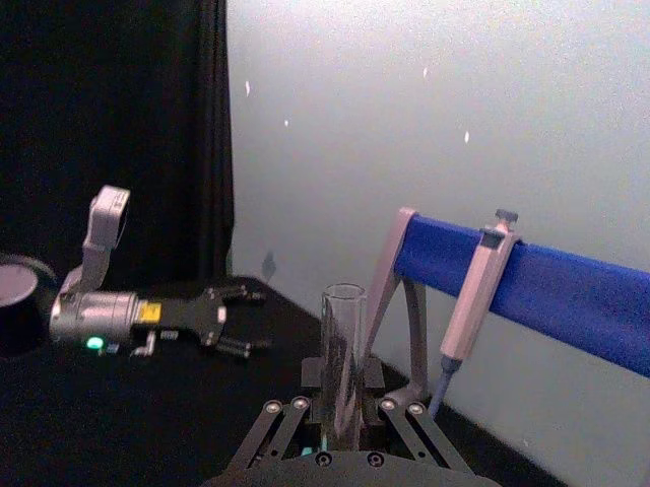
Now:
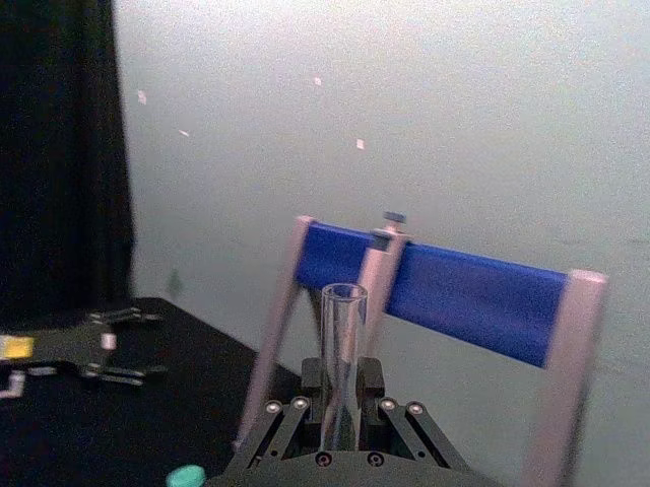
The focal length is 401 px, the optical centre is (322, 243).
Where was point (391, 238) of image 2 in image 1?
[500, 237]
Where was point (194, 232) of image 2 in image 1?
[290, 218]
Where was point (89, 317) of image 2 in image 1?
[207, 290]
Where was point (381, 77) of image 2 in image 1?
[495, 67]
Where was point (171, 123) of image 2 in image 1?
[273, 112]
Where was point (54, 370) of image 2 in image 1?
[177, 335]
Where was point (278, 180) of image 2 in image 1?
[377, 170]
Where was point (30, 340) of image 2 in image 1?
[160, 306]
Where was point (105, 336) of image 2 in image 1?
[219, 309]
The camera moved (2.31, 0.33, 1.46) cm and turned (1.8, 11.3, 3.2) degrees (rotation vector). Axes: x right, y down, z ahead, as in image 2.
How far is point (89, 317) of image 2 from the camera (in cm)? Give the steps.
In image 1: (207, 290)
Lens distortion: small
With the camera's turn undone = (207, 290) rotated by (-1.8, -11.3, -3.2) degrees = (118, 316)
Disparity in x = 118 - 89 = 29 px
Pixels from centre = 118 - 322 = -204 px
Depth = (focal length * move right - pixels from centre * move ahead) / disparity = (401 * 2.31 - (-204) * 1.46) / 29 = (926.31 - (-297.84)) / 29 = 1224.15 / 29 = 42.2 cm
